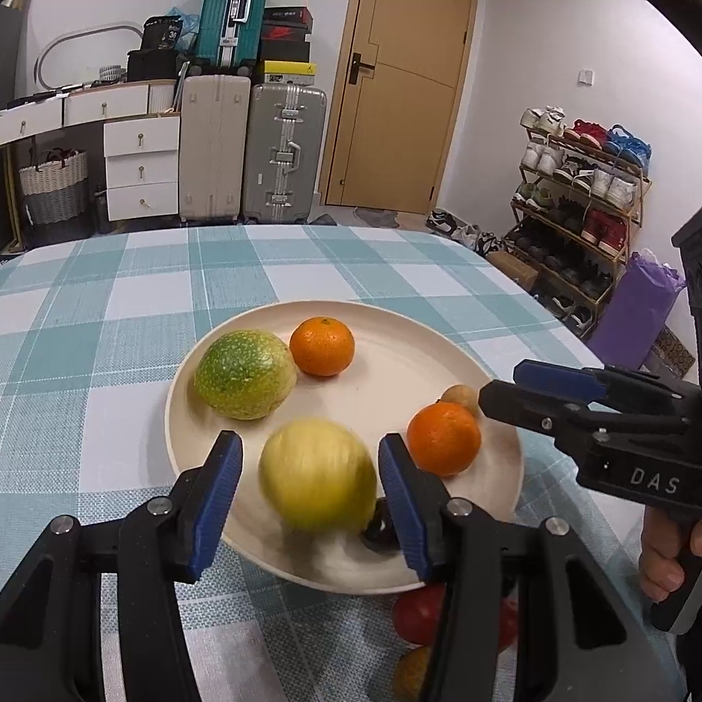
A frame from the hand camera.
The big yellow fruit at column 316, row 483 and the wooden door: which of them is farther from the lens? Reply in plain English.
The wooden door is the farther one.
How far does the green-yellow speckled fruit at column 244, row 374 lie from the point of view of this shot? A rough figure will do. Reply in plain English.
18 cm, roughly.
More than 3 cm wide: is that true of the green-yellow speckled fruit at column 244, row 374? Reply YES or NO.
YES.
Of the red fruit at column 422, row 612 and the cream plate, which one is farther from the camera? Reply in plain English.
Farther: the cream plate
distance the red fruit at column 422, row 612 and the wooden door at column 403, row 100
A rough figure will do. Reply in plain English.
Approximately 261 cm.
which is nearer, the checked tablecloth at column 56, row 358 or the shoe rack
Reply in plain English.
The checked tablecloth sits closer.
